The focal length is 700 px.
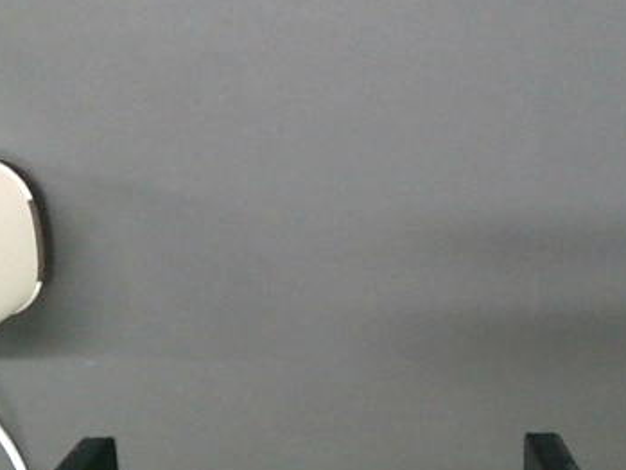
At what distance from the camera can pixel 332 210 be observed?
1.811ft

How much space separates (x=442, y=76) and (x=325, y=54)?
89 mm

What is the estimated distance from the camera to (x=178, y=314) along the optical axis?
59.6cm

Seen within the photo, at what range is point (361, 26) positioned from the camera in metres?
0.511

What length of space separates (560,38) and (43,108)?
15.81 inches

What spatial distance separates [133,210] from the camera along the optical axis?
1.889 feet

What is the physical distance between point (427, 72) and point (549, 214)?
0.145 m

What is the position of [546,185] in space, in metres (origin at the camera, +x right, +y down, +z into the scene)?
(0.180, -0.038, 0.522)

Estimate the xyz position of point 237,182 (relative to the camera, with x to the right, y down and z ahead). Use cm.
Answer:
(-5.9, -4.2, 55.7)

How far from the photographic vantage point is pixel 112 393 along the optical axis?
62.6 cm

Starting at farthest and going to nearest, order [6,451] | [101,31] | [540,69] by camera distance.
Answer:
[6,451] → [101,31] → [540,69]

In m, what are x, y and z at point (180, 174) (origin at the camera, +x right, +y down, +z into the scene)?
(-0.104, -0.048, 0.562)

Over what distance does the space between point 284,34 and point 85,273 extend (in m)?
0.259

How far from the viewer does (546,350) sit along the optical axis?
558mm

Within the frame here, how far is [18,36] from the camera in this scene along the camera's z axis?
1.806 ft

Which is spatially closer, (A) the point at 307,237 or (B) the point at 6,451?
(A) the point at 307,237

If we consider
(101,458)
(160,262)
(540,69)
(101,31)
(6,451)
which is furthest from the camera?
(6,451)

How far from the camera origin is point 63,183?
57.8cm

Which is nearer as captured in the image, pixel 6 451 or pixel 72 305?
pixel 72 305

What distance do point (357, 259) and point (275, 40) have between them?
0.596ft

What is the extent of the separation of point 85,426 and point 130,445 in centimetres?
4.3

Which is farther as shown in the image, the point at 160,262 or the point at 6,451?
the point at 6,451

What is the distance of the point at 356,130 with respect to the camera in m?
0.532
